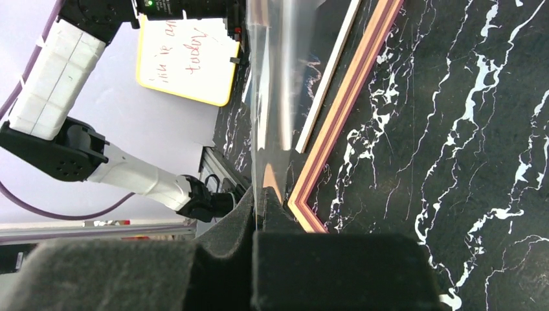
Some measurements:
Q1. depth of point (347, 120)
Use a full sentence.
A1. Point (347, 120) lies at roughly 41.0 centimetres from the camera.

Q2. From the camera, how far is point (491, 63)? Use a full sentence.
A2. The camera sees point (491, 63) at a depth of 26.0 centimetres.

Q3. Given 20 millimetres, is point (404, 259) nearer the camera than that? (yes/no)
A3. No

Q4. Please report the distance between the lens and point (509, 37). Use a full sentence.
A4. The range from the camera to point (509, 37) is 25.0 centimetres.

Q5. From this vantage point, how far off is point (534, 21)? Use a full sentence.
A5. Relative to the camera, point (534, 21) sits at a depth of 23.6 centimetres.

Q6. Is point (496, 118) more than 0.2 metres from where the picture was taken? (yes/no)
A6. Yes

